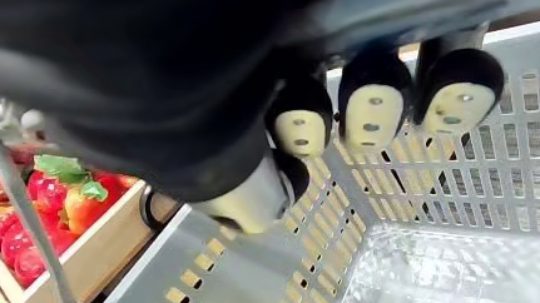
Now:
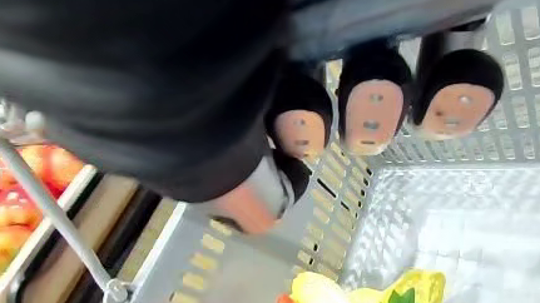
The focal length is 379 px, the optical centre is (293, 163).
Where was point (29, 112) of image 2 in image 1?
on the gripper
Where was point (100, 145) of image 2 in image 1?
on the gripper
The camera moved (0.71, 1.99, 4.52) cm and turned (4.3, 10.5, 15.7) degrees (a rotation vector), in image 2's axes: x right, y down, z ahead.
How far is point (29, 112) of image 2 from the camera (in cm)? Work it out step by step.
Same point in image 1: it moves with the camera, so can't triangulate
Depth by eye ~ 6.5 cm
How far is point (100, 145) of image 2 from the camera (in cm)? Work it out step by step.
Same point in image 1: it moves with the camera, so can't triangulate
Depth by eye ~ 7.6 cm
